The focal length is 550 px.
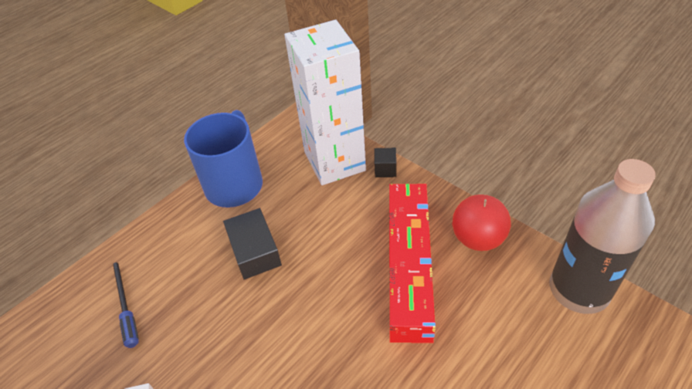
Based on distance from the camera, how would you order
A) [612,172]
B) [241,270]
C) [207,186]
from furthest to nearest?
1. [612,172]
2. [207,186]
3. [241,270]

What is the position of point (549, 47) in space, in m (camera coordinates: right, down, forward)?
(0.894, -0.647, 2.409)

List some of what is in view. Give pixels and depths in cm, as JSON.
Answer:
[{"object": "bottle", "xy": [604, 239], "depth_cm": 50.6}, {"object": "box", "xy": [252, 243], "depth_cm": 65.0}, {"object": "screwdriver", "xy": [125, 315], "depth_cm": 61.8}, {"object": "cube", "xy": [385, 162], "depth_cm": 73.0}]

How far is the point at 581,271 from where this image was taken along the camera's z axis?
21.79 inches

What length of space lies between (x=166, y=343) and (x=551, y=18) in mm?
2468

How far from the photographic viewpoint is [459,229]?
0.637 m

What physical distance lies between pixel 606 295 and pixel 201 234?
1.581 ft

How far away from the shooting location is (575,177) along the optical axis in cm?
190.6

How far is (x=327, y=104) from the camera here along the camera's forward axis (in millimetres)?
653

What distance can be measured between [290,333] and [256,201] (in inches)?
7.98

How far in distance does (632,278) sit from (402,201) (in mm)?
1260

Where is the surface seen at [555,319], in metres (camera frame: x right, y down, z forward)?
(0.229, 0.137, 0.598)

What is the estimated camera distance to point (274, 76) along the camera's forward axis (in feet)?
7.884

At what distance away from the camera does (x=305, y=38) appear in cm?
63.8

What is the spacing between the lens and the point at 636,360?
0.563 metres

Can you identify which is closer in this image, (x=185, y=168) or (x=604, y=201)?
(x=604, y=201)

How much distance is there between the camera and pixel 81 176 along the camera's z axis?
6.788ft
